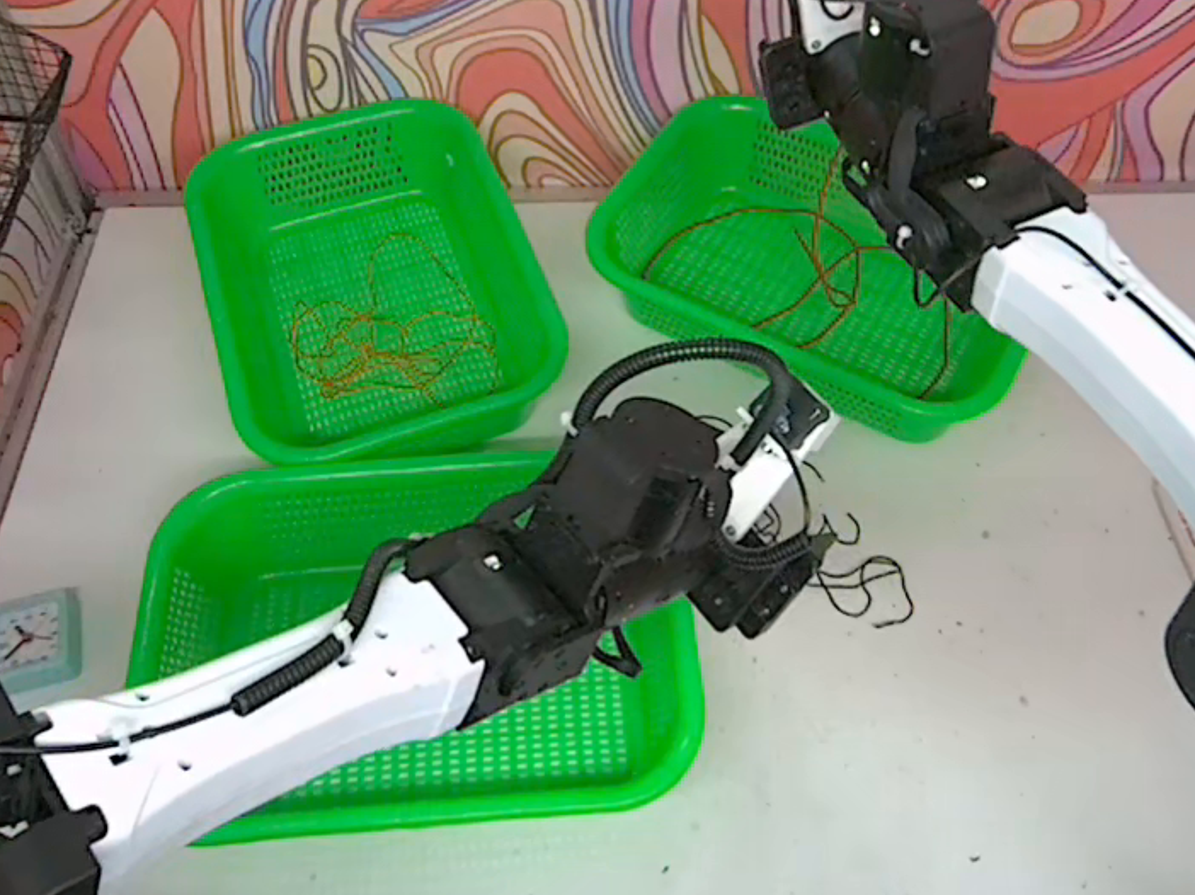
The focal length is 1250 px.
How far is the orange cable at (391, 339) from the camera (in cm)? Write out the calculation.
Actual size ≈ 15.6 cm
Endpoints: (322, 389), (460, 289)
Apparent size = √((460 - 322)² + (389 - 289)²) = 170 px
Depth = focal length × actual size / apparent size = 1250 × 15.6 / 170 = 114.7 cm
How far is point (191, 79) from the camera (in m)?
1.17
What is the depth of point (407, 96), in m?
1.19
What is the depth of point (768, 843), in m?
0.85
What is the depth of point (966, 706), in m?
0.91
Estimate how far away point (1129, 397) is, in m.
0.58
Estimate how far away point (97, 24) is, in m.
1.12
